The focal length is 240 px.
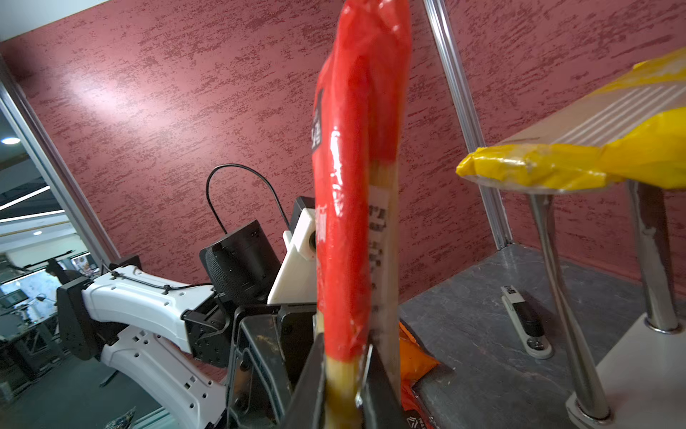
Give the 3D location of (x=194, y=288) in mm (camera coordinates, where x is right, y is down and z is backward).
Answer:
(-189, 98, -316)

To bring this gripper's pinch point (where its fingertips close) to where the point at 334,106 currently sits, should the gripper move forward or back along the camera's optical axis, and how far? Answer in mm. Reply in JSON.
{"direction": "back", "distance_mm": 28}

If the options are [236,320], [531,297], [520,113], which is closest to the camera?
[236,320]

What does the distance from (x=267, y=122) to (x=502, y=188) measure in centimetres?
58.2

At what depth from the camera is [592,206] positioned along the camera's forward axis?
19.45 inches

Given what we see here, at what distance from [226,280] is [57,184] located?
25.13 inches

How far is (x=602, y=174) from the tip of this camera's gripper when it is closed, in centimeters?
15.1

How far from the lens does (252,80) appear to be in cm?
61.3

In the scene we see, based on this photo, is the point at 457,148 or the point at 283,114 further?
the point at 457,148

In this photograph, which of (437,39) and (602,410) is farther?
(437,39)

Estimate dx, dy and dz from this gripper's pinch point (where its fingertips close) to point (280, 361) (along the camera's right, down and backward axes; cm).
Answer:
(-3.2, 3.0, -4.1)

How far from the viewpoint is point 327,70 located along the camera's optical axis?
72mm

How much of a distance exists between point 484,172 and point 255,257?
0.213 meters

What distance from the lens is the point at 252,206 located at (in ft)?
2.130

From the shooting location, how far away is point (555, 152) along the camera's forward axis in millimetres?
141

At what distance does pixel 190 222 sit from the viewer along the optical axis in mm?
632

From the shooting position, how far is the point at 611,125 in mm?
143

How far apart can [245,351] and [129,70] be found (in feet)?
2.372

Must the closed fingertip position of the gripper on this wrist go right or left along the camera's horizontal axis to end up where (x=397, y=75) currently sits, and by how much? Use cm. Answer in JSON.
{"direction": "right", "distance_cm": 1.8}

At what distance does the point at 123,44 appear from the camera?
563 millimetres

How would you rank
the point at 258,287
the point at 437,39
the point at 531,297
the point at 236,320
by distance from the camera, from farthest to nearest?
the point at 437,39, the point at 531,297, the point at 258,287, the point at 236,320

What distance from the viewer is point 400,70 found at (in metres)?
0.069

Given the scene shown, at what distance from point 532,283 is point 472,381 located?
279 mm

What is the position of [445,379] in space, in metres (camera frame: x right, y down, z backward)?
(0.193, 0.289, -0.436)

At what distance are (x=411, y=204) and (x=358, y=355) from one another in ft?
2.254

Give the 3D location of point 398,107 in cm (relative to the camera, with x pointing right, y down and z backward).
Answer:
(1.7, -2.7, -7.0)

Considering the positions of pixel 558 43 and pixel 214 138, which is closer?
pixel 558 43
